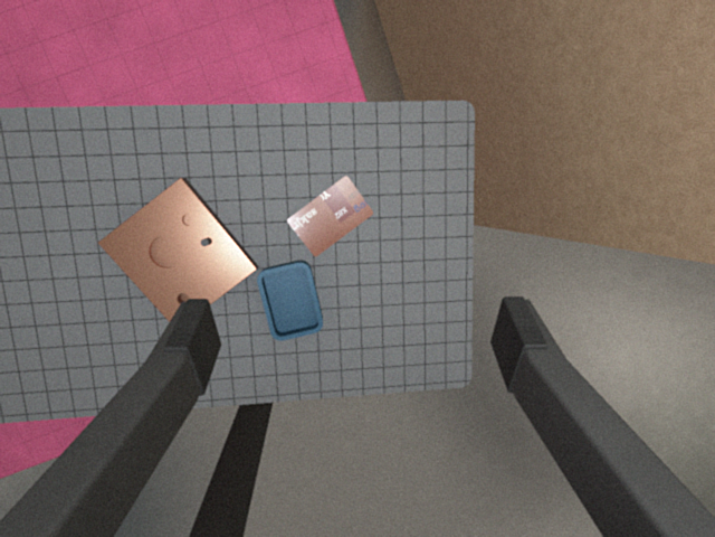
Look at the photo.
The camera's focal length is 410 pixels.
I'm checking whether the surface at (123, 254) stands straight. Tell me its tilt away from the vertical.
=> 90 deg
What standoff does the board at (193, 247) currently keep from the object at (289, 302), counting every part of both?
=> 0.6 centimeters
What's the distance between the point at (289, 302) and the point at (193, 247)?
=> 12.2 centimeters
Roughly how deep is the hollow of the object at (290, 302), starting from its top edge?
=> 1.6 centimeters
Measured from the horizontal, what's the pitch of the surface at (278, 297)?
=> 0 deg
